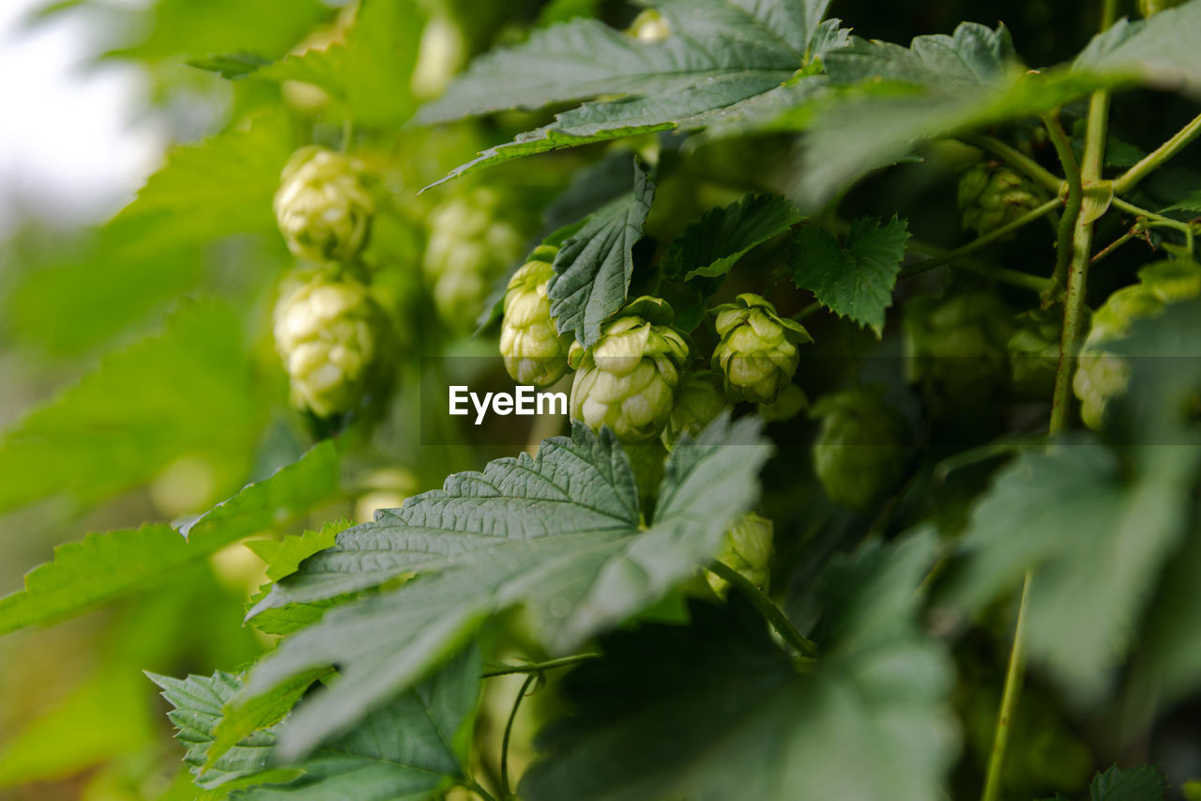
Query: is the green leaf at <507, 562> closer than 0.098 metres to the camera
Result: no
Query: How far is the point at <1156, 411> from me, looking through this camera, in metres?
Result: 0.152 metres
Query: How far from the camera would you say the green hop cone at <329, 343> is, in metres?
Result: 0.271 metres
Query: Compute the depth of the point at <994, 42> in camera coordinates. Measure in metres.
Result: 0.187 metres
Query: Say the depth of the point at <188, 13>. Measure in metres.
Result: 0.357 metres
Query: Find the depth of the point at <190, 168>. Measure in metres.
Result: 0.287 metres
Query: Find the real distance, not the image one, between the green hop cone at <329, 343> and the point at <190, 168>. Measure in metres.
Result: 0.065 metres
